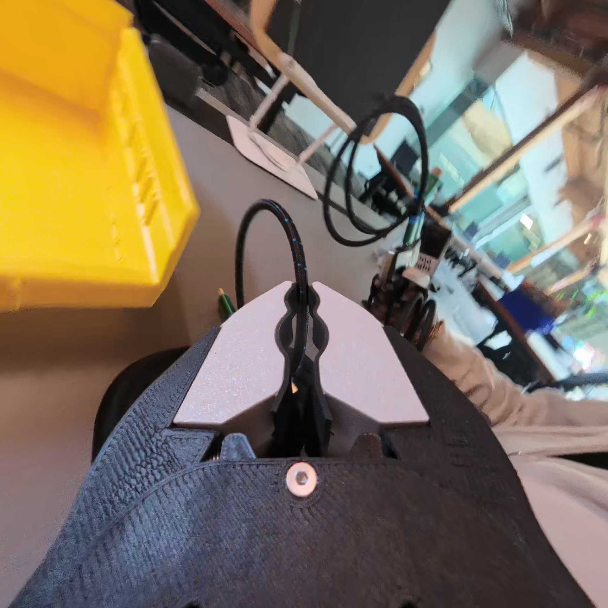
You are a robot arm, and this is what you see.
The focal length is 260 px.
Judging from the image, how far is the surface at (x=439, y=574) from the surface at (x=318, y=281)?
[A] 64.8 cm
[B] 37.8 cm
[B] 37.8 cm
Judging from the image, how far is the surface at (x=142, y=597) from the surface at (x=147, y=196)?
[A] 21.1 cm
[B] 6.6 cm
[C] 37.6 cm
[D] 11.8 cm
[A] 21.1 cm
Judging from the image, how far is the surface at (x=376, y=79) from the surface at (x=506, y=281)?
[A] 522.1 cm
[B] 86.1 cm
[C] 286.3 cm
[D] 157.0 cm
[A] 522.1 cm
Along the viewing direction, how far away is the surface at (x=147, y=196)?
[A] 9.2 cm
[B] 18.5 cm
[B] 18.5 cm
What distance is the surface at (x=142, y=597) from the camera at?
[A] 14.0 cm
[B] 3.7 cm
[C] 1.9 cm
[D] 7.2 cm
[B] 3.7 cm
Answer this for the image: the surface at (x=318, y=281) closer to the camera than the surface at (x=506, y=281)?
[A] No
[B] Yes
[B] Yes
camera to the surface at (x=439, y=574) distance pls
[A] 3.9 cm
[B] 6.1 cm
[A] 3.9 cm
